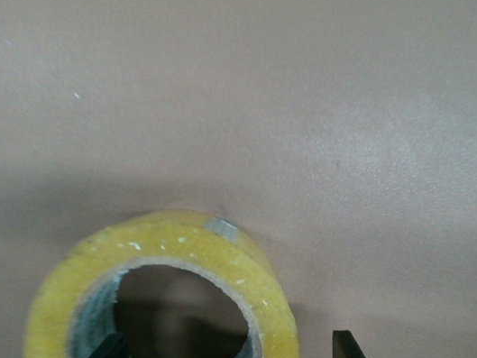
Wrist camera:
The tape sits on which side of the fingers, left or right? Reply in plain English.

Should be left.

